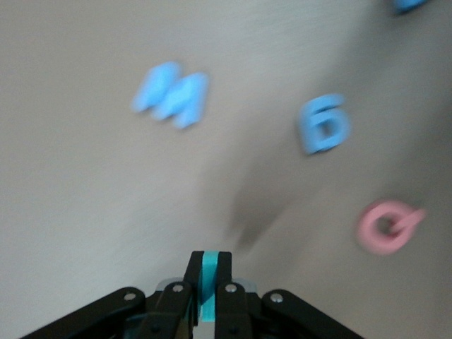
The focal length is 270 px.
The teal letter @ [206, 281] and the red letter @ [387, 226] differ in depth, and the closer of them is the teal letter.
The red letter @ [387, 226] is approximately 3 centimetres in width.
distance from the teal letter @ [206, 281] to the red letter @ [387, 226] is roughly 12 centimetres
